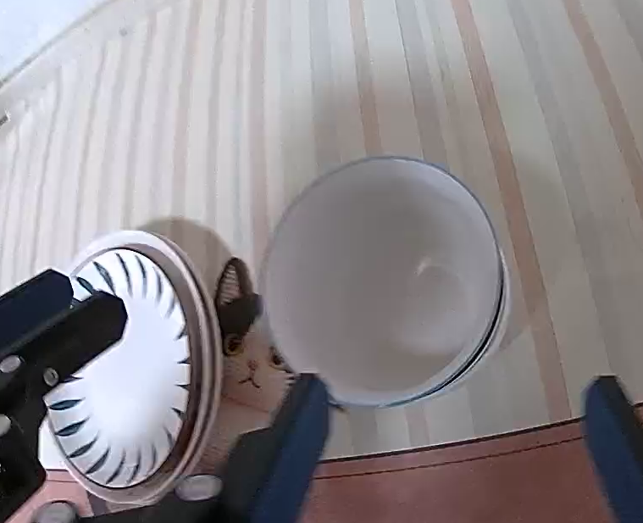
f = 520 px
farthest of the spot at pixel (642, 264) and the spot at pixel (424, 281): The spot at pixel (424, 281)
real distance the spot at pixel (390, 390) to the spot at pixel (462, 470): 0.08 metres
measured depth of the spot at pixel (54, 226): 0.52 metres
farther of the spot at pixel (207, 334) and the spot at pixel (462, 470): The spot at pixel (207, 334)
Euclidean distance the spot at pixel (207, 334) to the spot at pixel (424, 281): 0.15 metres
